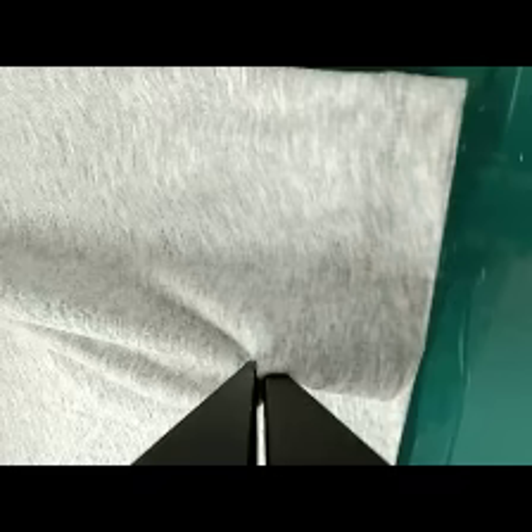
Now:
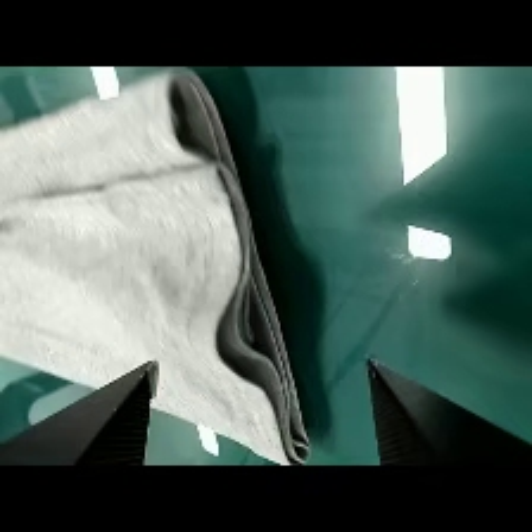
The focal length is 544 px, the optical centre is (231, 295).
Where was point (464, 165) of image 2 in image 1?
out of view
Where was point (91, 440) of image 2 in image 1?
on the gripper
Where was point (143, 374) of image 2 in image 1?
on the gripper
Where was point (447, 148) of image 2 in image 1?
out of view
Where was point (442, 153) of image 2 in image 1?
out of view
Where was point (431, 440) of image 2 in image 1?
on the gripper
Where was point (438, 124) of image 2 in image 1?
out of view
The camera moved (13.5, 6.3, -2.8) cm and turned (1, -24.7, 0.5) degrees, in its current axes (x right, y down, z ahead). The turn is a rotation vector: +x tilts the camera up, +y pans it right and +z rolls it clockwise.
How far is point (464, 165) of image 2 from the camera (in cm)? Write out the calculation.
In image 1: out of view, so can't triangulate
Depth ≈ 14.2 cm
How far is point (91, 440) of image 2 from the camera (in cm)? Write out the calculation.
In image 1: it moves with the camera, so can't triangulate
Depth ≈ 11.8 cm
